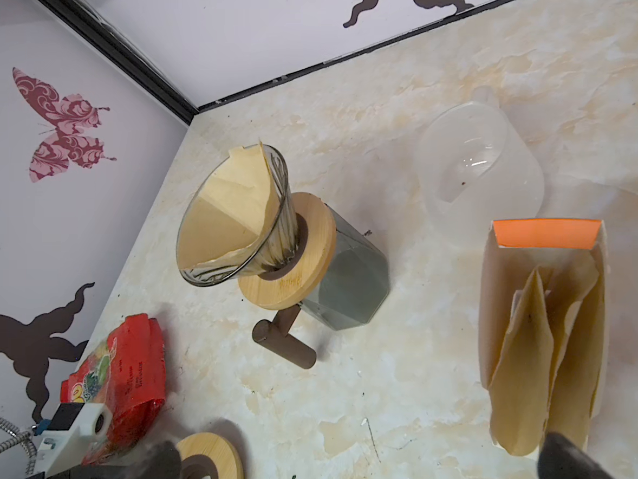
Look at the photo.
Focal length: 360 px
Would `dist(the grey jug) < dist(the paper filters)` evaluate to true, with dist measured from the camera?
No

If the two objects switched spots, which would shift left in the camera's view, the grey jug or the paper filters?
The paper filters

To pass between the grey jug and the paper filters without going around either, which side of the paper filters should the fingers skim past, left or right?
Left

